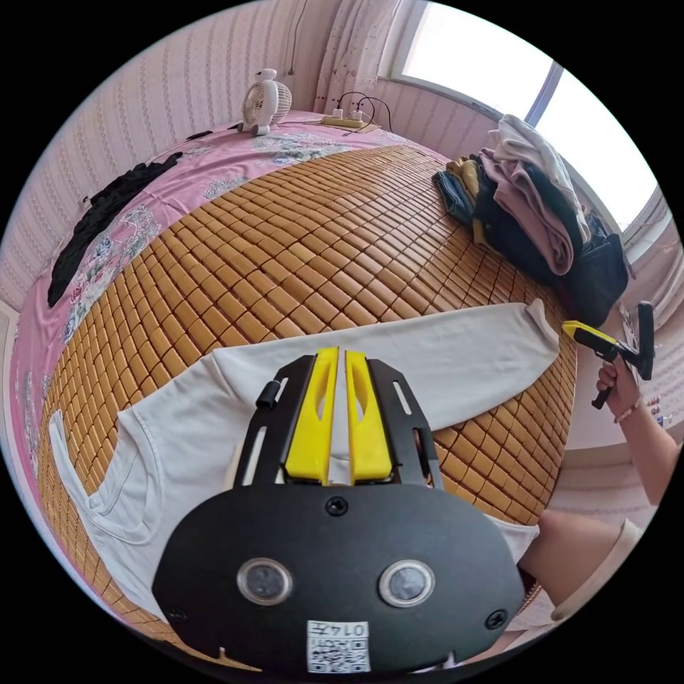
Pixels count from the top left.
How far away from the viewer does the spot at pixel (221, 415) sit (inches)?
Around 8.4 inches.

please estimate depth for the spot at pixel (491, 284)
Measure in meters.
It's 0.369 meters away.

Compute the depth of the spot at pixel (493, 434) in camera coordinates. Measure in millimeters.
Estimated at 259 millimeters.

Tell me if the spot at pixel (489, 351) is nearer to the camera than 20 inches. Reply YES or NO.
YES

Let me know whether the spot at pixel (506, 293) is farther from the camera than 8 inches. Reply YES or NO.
YES

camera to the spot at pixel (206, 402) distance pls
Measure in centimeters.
The depth is 21.4 centimeters.

